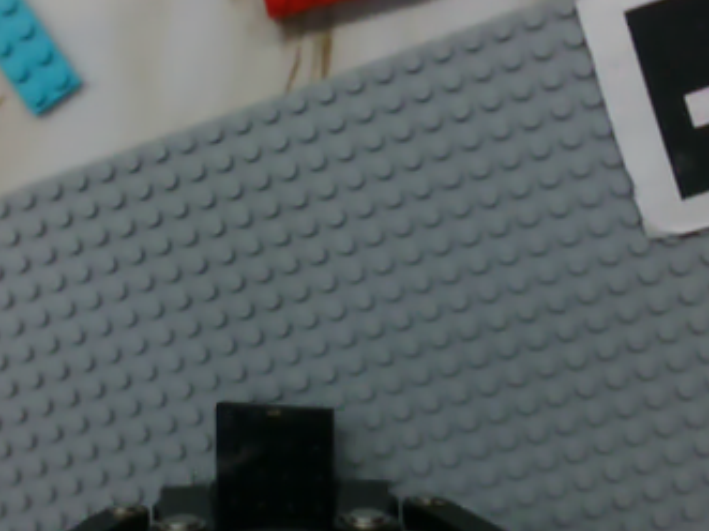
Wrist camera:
In the real scene, the spot at (187, 65) and the spot at (138, 388) are separated by 90 millimetres, point to point.
Measured point to point, the spot at (699, 35) and the spot at (500, 58) are 49 millimetres apart.
Looking through the camera, the spot at (187, 65) is about 256 millimetres away.
The spot at (500, 58) is at a depth of 251 millimetres.
From the spot at (247, 350) to the spot at (442, 420) it is 56 millimetres.
